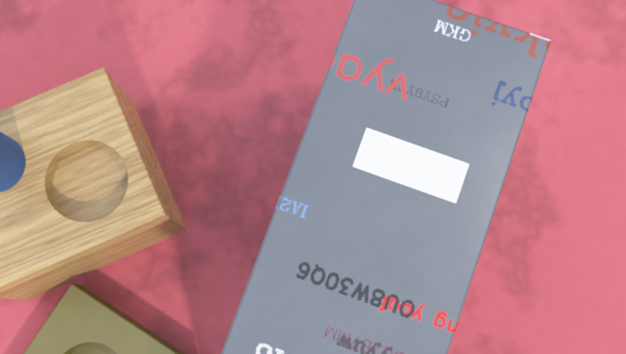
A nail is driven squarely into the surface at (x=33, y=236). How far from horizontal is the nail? 90°
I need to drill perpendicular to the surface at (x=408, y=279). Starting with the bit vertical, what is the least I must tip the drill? 0°
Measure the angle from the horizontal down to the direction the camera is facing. 80°
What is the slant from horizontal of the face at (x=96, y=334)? 0°
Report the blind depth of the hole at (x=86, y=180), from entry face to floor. 1.1cm
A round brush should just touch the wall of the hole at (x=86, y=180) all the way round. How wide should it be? 3.8cm
